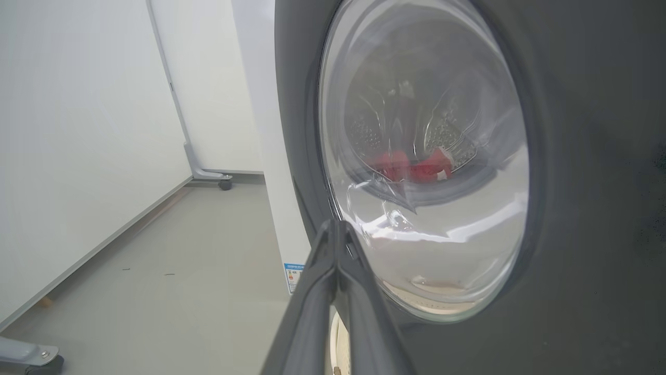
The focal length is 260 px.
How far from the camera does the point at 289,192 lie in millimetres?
447
